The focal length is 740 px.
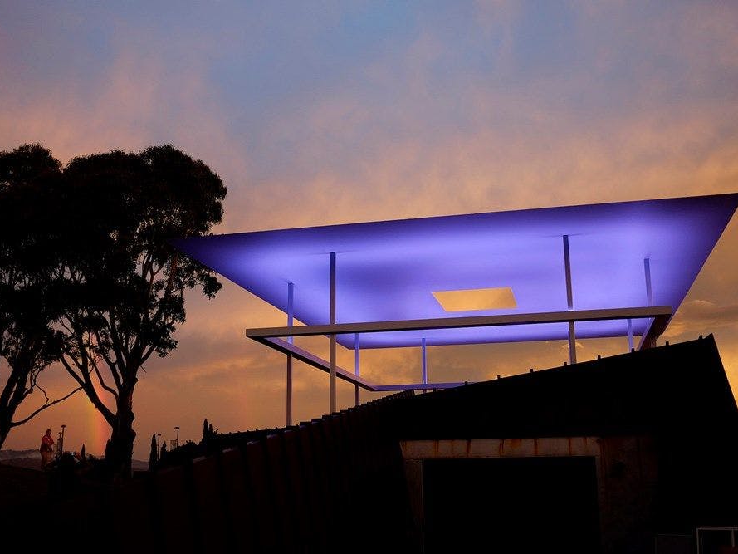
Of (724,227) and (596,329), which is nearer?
(724,227)

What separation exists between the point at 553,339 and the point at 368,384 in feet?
23.1

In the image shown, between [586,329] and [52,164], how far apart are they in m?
21.0

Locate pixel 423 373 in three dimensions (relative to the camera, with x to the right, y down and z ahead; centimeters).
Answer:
(187, 329, 2549)

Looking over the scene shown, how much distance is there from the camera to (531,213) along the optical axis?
12816mm

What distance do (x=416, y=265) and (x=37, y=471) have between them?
13.8m

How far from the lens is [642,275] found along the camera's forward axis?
18086mm

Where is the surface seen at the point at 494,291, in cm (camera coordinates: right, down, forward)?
(322, 38, 1921)

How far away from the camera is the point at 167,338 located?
84.3 feet

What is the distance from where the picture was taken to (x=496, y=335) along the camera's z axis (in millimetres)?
25046

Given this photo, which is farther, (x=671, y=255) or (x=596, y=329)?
(x=596, y=329)

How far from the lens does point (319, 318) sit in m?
23.3

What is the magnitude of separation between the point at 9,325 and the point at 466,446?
64.1 ft

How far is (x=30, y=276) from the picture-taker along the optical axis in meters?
25.3

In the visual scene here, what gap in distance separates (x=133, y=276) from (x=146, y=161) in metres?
4.62

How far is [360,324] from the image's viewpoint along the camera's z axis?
14.9m

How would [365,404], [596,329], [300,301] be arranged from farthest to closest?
[596,329] → [300,301] → [365,404]

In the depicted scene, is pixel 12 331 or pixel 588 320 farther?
pixel 12 331

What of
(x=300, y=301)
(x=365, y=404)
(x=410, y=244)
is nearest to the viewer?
(x=365, y=404)

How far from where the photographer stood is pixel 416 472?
1362cm

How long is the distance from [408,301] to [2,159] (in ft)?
57.6

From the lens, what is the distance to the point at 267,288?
18662mm

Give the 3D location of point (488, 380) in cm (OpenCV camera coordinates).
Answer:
(213, 185, 1329)
